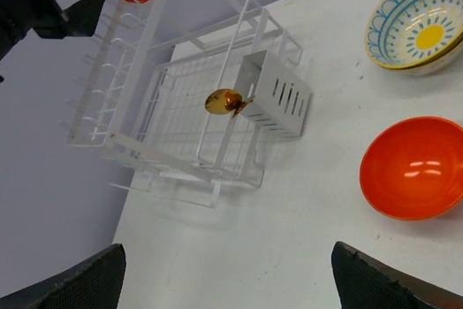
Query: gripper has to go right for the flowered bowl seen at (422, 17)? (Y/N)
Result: Y
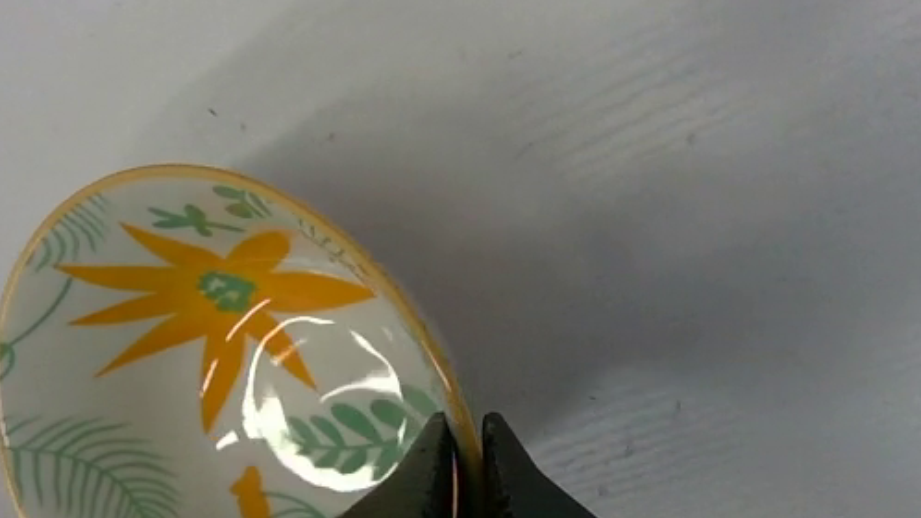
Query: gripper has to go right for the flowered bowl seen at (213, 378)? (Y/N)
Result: N
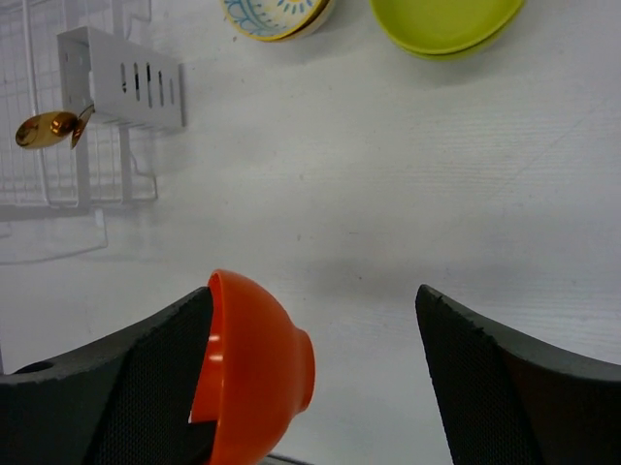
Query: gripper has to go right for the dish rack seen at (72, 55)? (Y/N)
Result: N
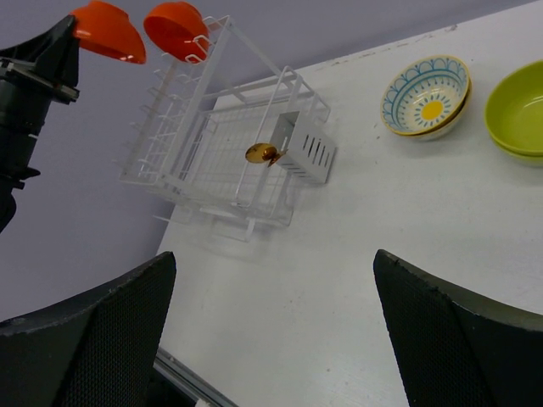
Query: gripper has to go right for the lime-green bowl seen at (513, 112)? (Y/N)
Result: Y
